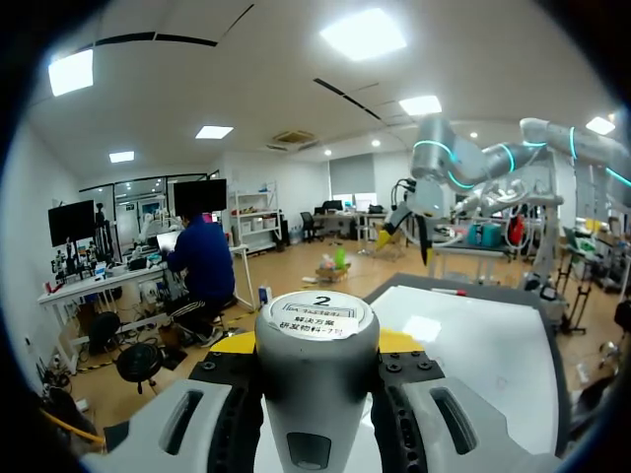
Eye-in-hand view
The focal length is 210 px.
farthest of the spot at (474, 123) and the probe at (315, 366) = The spot at (474, 123).
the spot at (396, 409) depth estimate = 5 centimetres.
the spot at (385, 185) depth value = 526 centimetres.
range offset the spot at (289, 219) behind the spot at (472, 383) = 538 centimetres.
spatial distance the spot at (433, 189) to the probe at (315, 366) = 46 centimetres.
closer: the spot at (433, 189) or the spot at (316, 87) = The spot at (433, 189).
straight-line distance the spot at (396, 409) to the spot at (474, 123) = 432 centimetres.
